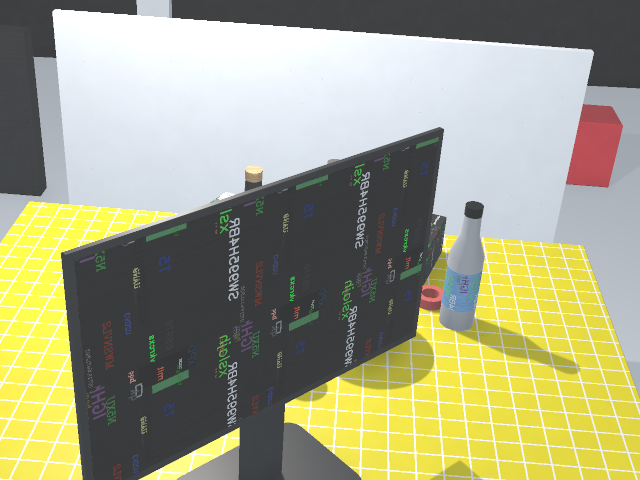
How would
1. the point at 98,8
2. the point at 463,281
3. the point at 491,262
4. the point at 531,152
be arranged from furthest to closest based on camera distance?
the point at 98,8, the point at 531,152, the point at 491,262, the point at 463,281

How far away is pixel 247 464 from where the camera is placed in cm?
122.7

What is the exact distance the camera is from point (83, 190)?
2.21 m

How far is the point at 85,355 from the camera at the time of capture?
935 mm

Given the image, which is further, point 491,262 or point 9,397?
point 491,262

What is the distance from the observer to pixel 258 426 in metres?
1.20

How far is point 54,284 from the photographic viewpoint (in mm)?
1656

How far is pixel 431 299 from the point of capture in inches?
65.02

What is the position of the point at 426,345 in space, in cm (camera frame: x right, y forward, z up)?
(18.0, 156.4, -17.8)

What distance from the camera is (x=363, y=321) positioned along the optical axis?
1.24 m

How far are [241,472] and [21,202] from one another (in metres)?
2.62

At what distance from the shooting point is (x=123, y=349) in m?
0.97

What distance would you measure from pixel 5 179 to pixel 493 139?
87.56 inches

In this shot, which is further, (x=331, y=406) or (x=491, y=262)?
(x=491, y=262)

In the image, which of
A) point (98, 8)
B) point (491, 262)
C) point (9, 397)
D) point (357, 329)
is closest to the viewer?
point (357, 329)

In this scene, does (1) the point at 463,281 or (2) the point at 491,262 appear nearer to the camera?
(1) the point at 463,281

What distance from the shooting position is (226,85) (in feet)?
6.75

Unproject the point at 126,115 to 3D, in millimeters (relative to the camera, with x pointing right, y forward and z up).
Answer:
(-440, 2109, 283)

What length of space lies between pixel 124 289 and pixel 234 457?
450mm

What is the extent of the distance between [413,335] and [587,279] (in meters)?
0.58

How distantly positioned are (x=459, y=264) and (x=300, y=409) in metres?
0.37

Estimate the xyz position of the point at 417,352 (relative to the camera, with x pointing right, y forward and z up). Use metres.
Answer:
(0.163, 1.546, -0.188)

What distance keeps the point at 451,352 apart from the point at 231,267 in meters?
0.64
